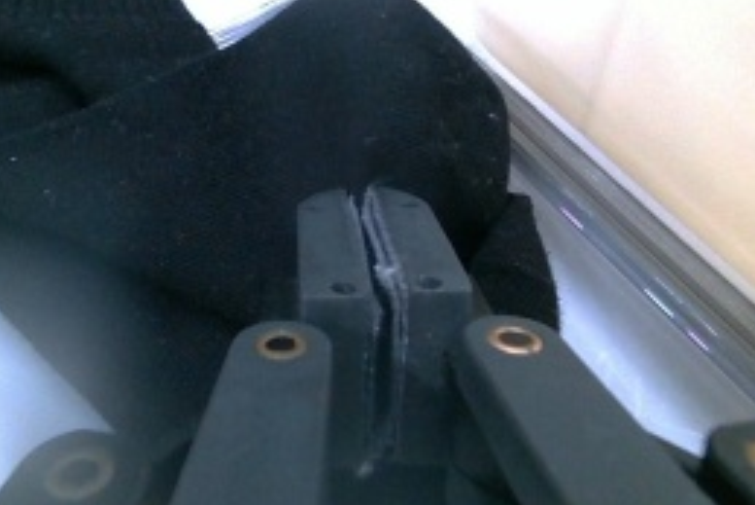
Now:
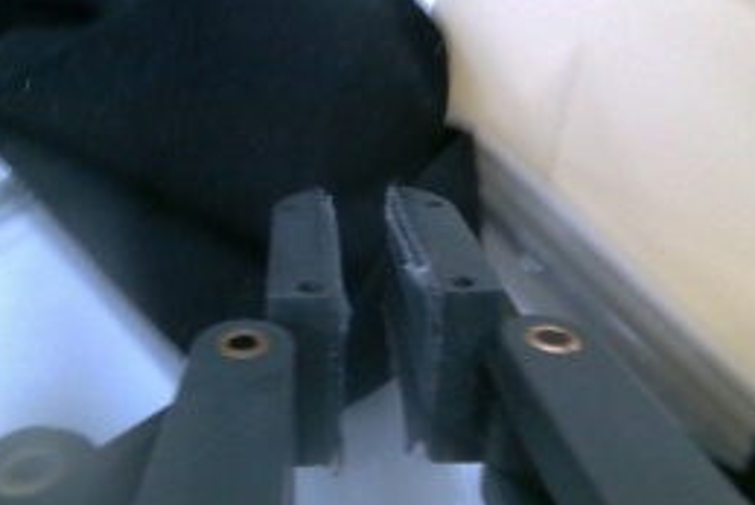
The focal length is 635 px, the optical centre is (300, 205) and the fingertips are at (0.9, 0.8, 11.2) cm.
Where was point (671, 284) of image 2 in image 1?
[721, 234]
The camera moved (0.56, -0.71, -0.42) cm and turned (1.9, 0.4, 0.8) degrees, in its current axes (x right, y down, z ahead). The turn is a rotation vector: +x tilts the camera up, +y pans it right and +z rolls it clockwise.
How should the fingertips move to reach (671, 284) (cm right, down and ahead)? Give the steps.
Match in image 1: (721, 234)
Lens distortion: small
Without the rotation = (721, 234) rotated by (-1.9, -0.4, -0.8) degrees = (716, 249)
Parallax in x = 716 − 671 = 45 px
Pixels from centre = 716 − 300 = 416 px
Depth = (focal length × move right − pixels from centre × move ahead) / parallax = (635 × 0.56 − 416 × (-0.42)) / 45 = (355.6 − (-174.72)) / 45 = 530.32 / 45 = 11.8 cm
Right of the camera = (x − centre x) × depth / focal length = (671 − 300) × 11.8 / 635 = 6.9 cm
Down from the camera = (y − centre y) × depth / focal length = (284 − 205) × 11.8 / 635 = 1.5 cm
From the fingertips = (right, down, depth) − fingertips = (6.9, 1.5, 11.8) − (0.9, 0.8, 11.2) = (6.0, 0.7, 0.6) cm
Between the fingers? no
